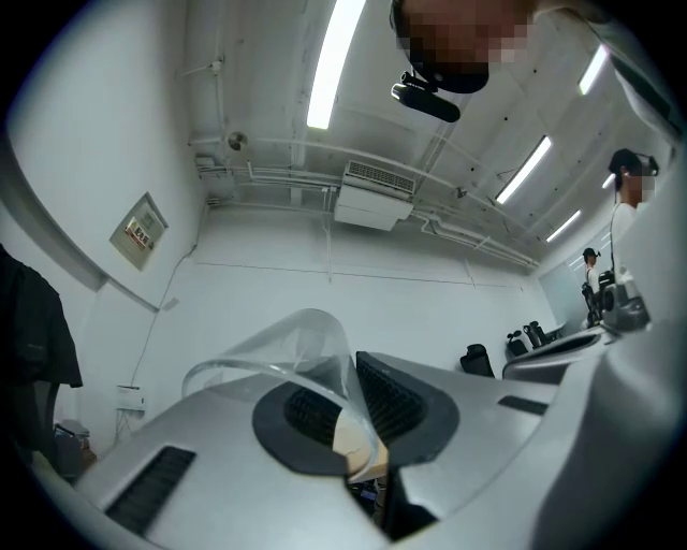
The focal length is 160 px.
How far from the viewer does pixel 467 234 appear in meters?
2.263

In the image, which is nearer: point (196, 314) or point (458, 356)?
point (196, 314)

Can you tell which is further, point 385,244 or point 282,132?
point 385,244

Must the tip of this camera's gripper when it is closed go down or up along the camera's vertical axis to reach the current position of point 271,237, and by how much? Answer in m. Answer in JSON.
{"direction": "up", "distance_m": 0.519}

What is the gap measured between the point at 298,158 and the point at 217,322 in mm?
2020

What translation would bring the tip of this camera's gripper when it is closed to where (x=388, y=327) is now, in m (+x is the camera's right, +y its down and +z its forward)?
(0.456, 0.536, 1.620)

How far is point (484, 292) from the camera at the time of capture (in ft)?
8.154

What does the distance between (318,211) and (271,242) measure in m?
0.785

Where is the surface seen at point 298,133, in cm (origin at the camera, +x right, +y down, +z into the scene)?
(-52.2, -155.2, 142.5)

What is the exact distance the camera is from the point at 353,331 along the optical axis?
1.620 meters

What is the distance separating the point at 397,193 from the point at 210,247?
7.944ft

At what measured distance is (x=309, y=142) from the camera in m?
1.352

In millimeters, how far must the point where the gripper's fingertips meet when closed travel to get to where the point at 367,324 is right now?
1672

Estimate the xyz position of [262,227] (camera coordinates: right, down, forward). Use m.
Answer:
(-1.125, -0.632, 1.995)

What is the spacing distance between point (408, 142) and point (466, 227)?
1.641m

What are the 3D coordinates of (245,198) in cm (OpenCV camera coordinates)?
(-149.1, -112.4, 204.6)

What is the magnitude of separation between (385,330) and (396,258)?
1076 millimetres

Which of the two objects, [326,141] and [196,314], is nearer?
[196,314]

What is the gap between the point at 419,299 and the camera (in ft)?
6.659

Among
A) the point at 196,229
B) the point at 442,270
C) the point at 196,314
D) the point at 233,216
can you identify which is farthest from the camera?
the point at 442,270

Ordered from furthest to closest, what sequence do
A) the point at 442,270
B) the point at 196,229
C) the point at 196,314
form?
the point at 442,270
the point at 196,229
the point at 196,314

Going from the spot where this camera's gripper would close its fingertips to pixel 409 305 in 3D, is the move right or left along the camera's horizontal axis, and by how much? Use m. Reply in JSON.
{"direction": "right", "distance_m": 0.784}

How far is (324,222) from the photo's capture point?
220.3 cm

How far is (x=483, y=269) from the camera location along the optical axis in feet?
9.312

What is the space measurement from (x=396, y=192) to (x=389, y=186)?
151mm

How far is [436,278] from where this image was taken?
7.554 ft

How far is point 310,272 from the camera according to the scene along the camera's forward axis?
1846 mm
